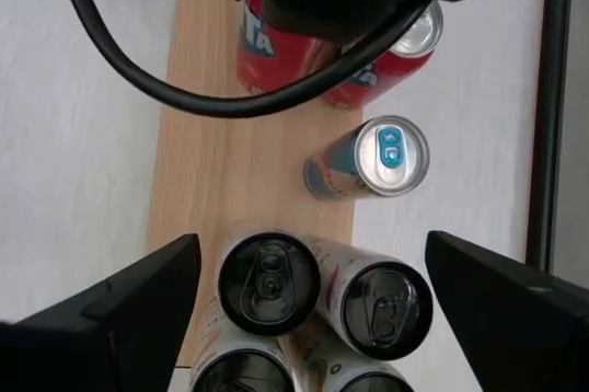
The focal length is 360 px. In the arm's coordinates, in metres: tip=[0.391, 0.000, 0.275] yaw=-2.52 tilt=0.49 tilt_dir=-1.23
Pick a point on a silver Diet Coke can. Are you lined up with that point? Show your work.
Silver Diet Coke can: pixel (332, 369)
Where the gripper would land: (276, 247)
Error right in the image ≈ 0.035 m
Error up in the image ≈ -0.070 m
Image right, in the arm's axes = (cos(yaw), sin(yaw)) = (cos(-2.52), sin(-2.52)) = (-0.813, -0.582)
Image up, in the arm's axes = (-sin(yaw), cos(yaw)) = (0.582, -0.813)
Move = error right × image right + error up × image up = 0.035 × (-0.813, -0.582) + (-0.070) × (0.582, -0.813) = (-0.069, 0.037) m
Target = tip + move = (0.391, 0.000) + (-0.069, 0.037) = (0.322, 0.037) m
Length of the move = √((-0.069)² + 0.037²) = 0.078 m
Lined up (within 0.02 m)? 0.078 ≥ 0.02, so no
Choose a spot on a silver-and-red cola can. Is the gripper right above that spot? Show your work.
Silver-and-red cola can: pixel (407, 56)
Where the gripper would land: (276, 247)
Error right in the image ≈ 0.092 m
Error up in the image ≈ 0.126 m
Image right, in the arm's axes = (cos(yaw), sin(yaw)) = (cos(-2.52), sin(-2.52)) = (-0.813, -0.582)
Image up, in the arm's axes = (-sin(yaw), cos(yaw)) = (0.582, -0.813)
Move = error right × image right + error up × image up = 0.092 × (-0.813, -0.582) + 0.126 × (0.582, -0.813) = (-0.001, -0.156) m
Target = tip + move = (0.391, 0.000) + (-0.001, -0.156) = (0.390, -0.156) m
Length of the move = √((-0.001)² + (-0.156)²) = 0.156 m
Lined up (within 0.02 m)? 0.156 ≥ 0.02, so no
